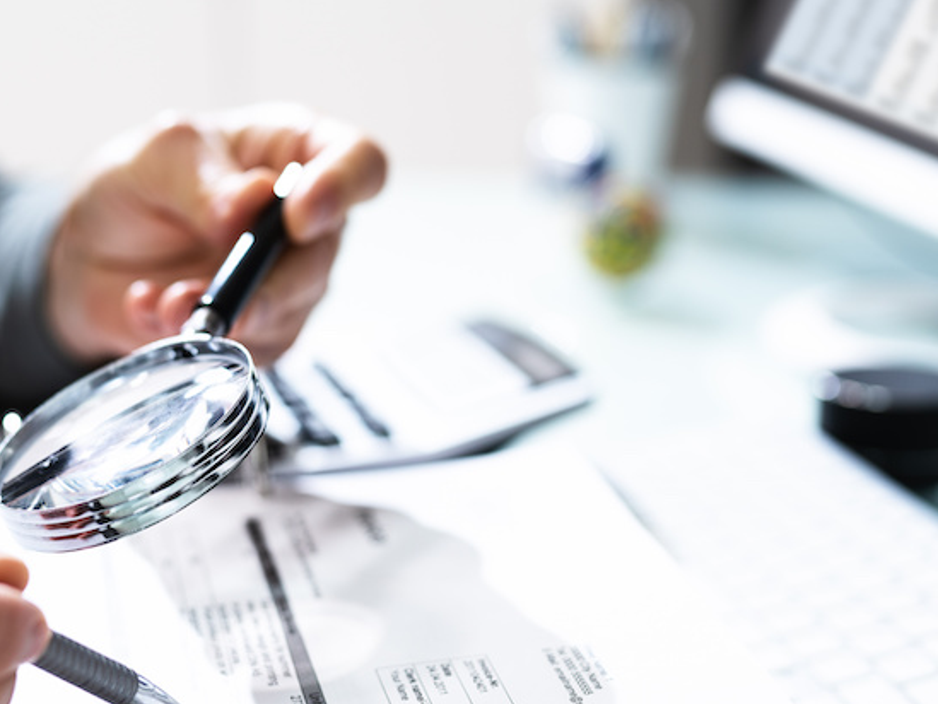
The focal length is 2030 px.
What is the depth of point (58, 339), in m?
0.901
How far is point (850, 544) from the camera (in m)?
0.750
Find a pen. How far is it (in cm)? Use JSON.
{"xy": [52, 658], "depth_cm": 57.5}
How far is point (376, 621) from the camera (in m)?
0.655
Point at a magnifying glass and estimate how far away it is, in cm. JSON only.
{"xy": [144, 419], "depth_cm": 67.4}
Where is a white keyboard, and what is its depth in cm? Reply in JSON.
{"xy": [875, 604], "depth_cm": 71.6}
